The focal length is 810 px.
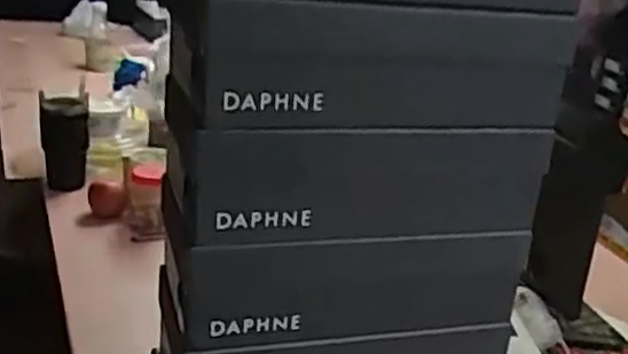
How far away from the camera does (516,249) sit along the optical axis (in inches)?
28.01

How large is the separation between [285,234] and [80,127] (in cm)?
91.5

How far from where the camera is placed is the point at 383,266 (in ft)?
2.241

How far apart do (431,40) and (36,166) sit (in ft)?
3.418

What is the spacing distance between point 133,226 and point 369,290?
33.35 inches

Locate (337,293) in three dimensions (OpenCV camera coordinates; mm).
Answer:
(20, 98, 679)

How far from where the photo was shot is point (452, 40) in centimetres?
61.5

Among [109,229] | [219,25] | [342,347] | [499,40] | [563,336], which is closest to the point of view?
[219,25]

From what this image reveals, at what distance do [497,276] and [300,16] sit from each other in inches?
12.23

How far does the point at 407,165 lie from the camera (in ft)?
2.143

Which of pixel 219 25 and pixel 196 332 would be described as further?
pixel 196 332

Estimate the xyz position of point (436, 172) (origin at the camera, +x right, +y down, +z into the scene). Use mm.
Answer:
(100, -4, 663)

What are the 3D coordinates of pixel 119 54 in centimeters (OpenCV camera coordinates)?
(-52.5, -33.3, 226.4)

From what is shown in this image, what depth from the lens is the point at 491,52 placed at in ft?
2.098

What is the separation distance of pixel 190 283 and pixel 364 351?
17.4cm

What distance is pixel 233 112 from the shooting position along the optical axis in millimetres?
593

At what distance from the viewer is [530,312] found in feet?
3.878

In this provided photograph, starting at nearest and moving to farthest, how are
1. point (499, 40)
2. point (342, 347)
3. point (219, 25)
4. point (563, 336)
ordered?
point (219, 25) < point (499, 40) < point (342, 347) < point (563, 336)

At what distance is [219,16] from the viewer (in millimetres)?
554

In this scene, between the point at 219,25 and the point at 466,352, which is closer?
the point at 219,25

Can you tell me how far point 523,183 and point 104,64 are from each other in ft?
6.388

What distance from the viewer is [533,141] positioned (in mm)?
673

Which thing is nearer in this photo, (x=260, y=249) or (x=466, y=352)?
(x=260, y=249)
